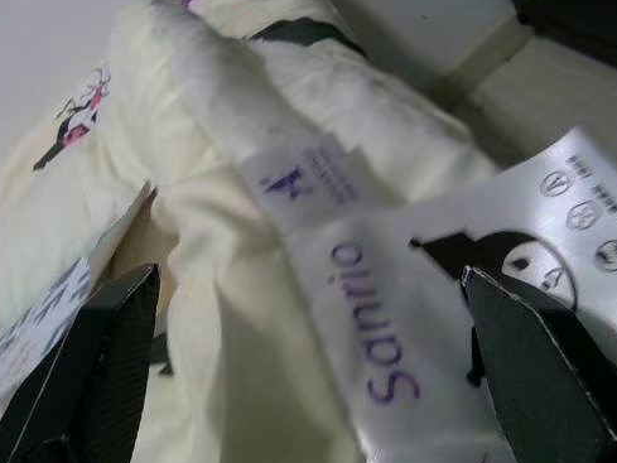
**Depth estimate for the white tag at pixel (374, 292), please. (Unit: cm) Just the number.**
13.6

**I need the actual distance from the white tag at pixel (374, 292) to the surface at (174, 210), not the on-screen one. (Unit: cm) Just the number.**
10.9

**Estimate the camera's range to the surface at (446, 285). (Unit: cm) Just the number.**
13.4

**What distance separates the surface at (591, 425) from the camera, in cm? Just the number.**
7.3

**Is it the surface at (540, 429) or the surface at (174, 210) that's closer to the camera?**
surface at (540, 429)

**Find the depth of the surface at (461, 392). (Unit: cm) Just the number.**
11.4

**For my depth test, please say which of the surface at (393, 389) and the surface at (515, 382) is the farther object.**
surface at (393, 389)

